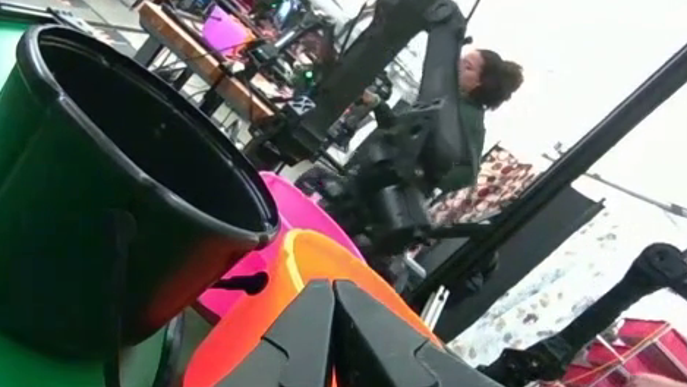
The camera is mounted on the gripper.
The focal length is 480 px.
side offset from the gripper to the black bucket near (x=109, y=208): Left by 0.10 m.
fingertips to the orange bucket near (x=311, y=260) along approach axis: 0.22 m.
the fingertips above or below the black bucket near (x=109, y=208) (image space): Below.
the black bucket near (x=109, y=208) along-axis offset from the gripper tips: 0.11 m.
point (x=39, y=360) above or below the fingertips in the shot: Below.
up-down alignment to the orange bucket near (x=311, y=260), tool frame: Down by 0.09 m.
